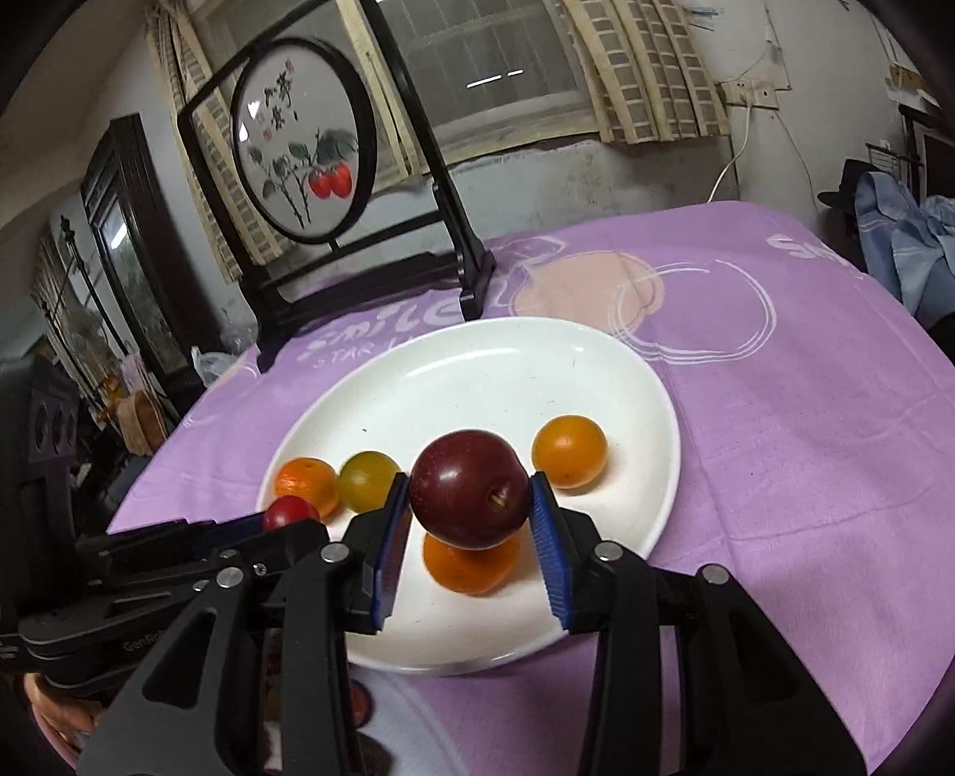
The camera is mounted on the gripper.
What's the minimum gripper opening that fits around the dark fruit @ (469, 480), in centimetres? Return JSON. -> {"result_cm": 3.7}
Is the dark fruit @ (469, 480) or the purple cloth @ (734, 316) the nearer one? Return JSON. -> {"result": "dark fruit"}
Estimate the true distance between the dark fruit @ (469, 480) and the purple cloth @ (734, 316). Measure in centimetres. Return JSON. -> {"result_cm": 24.5}
